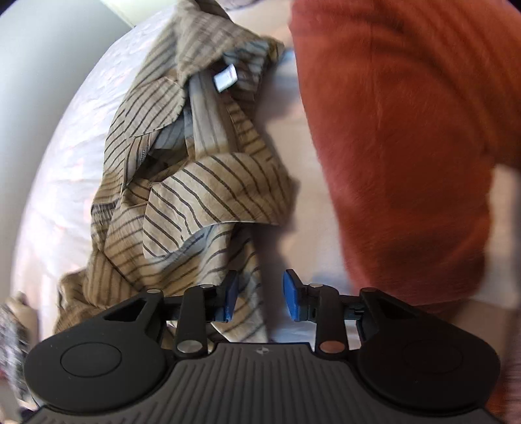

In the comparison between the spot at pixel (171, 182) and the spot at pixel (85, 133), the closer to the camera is the spot at pixel (171, 182).
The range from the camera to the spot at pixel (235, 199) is 7.2 in.
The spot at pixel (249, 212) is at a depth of 7.2 in.
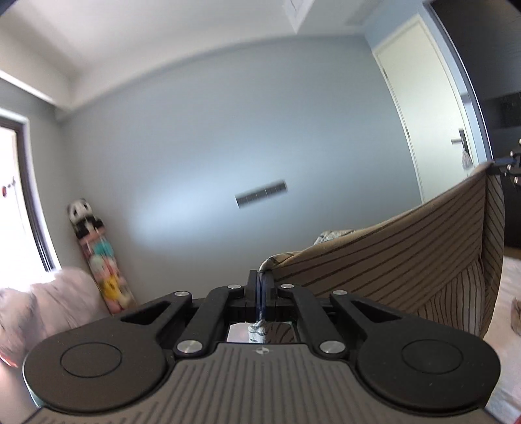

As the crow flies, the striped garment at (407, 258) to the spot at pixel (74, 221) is 86.3 in.
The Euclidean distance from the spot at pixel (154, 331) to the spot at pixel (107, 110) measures 94.0 in.
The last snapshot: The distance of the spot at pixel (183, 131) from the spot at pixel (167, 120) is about 7.5 in.
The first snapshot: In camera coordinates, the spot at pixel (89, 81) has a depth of 31.2 in.
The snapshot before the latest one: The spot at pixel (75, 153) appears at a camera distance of 19.9 in.
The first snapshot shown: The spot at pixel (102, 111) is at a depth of 19.7 in.
